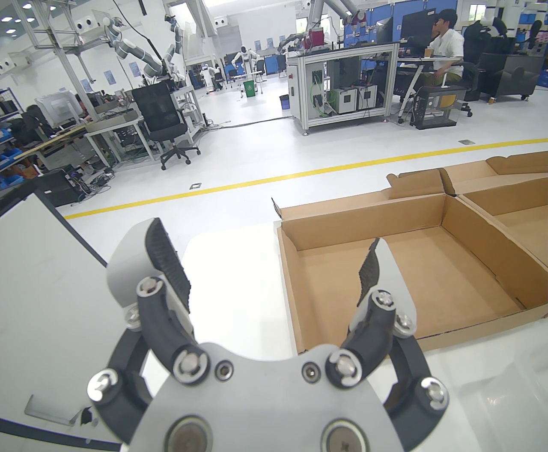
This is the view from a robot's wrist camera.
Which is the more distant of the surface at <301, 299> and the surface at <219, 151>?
the surface at <219, 151>

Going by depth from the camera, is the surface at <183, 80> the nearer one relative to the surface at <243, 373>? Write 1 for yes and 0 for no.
0

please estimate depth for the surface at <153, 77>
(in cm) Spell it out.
three hundred fifteen centimetres

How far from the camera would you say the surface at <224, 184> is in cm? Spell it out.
two hundred thirty-two centimetres

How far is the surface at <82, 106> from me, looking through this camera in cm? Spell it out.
three hundred fifty-three centimetres

